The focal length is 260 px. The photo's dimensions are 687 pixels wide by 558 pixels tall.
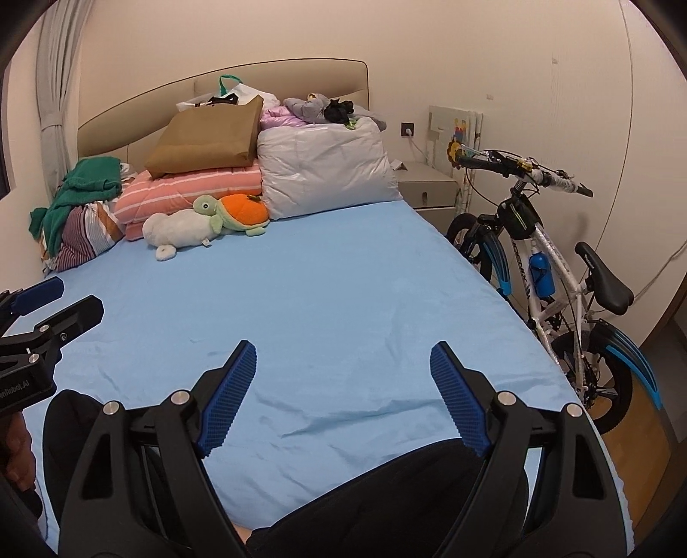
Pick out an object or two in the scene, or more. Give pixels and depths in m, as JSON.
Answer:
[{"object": "nightstand", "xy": [424, 189], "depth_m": 1.305}, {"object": "bicycle", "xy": [554, 275], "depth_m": 0.670}, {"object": "brown paper bag", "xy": [206, 137], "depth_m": 0.750}]

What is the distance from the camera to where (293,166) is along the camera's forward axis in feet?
2.606

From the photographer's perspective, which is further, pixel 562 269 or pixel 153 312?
pixel 562 269

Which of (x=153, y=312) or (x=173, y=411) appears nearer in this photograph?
(x=173, y=411)

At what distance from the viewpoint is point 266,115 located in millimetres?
846

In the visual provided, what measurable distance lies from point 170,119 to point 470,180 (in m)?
1.672

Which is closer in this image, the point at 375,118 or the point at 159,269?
the point at 159,269

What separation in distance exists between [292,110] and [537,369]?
3.581 feet

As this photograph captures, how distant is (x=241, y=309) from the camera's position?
53.4 centimetres

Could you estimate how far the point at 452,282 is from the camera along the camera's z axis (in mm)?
598

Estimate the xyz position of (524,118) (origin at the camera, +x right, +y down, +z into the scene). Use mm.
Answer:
(832, -722, 837)

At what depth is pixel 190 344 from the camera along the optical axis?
449mm

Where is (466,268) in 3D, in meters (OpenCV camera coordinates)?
(0.326, -0.020, 0.644)

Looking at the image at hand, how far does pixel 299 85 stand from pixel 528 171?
3.566ft

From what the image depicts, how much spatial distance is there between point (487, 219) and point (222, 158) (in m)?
0.962

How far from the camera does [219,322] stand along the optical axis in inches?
19.79

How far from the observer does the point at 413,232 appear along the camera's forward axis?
793 mm

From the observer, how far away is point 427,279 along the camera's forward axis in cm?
60.9
